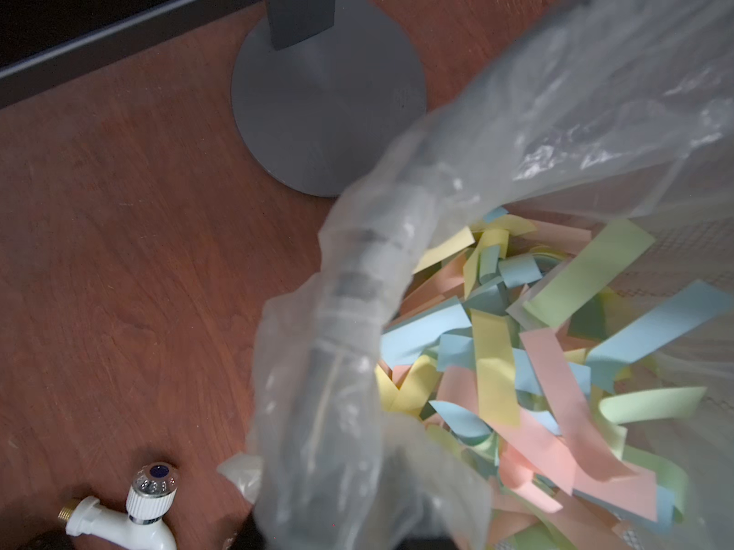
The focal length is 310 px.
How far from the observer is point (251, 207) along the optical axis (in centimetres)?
29.7

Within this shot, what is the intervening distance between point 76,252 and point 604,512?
0.434 metres

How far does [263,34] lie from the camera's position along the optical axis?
0.300 metres

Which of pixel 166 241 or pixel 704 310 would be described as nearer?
pixel 704 310

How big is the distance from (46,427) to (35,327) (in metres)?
0.088

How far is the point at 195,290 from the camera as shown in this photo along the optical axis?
0.938 ft

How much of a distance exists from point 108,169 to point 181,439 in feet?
0.828

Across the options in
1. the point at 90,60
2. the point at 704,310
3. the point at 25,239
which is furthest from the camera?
the point at 25,239

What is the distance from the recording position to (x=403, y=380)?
0.192m

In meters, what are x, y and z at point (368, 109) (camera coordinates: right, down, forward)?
(0.000, -0.154, 0.311)

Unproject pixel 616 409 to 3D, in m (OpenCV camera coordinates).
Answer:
(0.119, 0.061, 0.156)

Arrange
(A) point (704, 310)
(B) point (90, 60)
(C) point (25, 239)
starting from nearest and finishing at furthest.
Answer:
1. (B) point (90, 60)
2. (A) point (704, 310)
3. (C) point (25, 239)

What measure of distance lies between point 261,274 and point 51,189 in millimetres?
212

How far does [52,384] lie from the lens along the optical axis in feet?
0.866

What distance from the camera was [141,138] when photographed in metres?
0.286

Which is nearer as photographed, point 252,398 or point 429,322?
point 429,322

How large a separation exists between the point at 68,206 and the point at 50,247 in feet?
0.132

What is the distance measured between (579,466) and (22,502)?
0.440 meters

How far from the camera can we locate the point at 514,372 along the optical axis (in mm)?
163

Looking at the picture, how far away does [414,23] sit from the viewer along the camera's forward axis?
1.081ft

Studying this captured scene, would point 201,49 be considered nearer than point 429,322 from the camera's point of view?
No

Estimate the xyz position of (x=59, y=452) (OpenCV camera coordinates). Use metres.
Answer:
(-0.284, 0.153, 0.261)

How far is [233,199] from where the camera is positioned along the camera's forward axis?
29.5 centimetres
